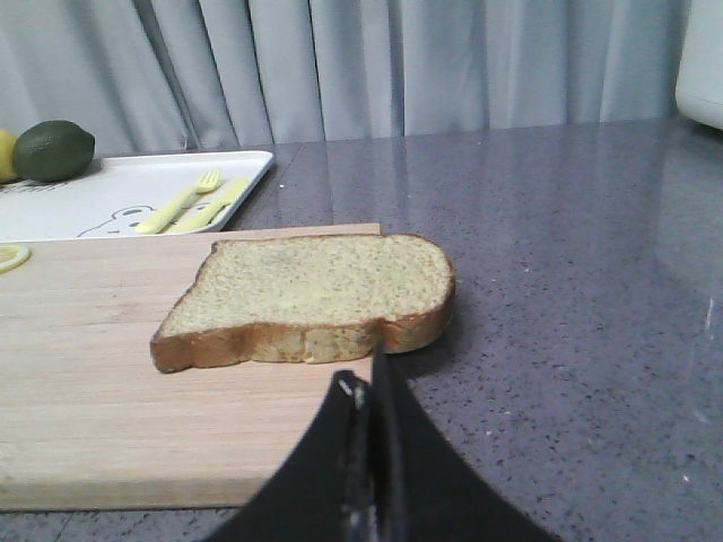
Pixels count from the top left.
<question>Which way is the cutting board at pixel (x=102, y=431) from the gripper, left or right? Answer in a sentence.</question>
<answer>That's left.</answer>
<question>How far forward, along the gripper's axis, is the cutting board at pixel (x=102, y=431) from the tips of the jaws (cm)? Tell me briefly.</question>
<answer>8.7 centimetres.</answer>
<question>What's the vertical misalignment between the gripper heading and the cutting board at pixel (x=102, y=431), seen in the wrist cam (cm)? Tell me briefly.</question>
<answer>7.3 centimetres down in the wrist view.</answer>
